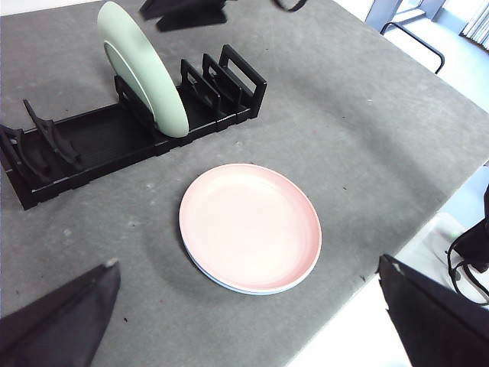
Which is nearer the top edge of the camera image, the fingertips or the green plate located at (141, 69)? the green plate located at (141, 69)
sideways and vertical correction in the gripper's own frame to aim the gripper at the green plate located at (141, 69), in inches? left by 5.1in, then up by 2.1in
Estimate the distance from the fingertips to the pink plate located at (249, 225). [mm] 385mm
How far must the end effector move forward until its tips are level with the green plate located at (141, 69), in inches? 12.9in
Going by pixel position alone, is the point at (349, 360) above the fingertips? no
